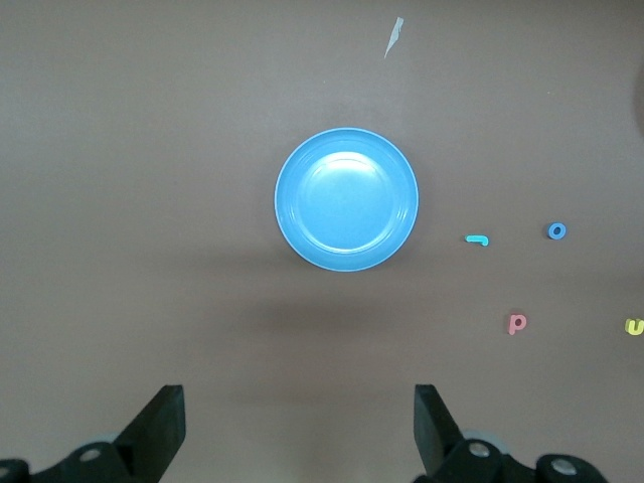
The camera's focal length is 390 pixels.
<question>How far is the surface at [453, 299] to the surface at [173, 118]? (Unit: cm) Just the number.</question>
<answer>48</answer>
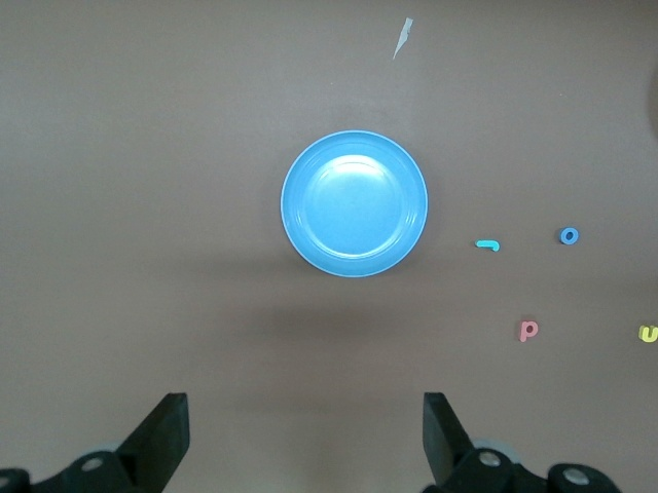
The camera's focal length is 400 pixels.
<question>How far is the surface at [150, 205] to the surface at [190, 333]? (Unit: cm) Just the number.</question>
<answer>19</answer>
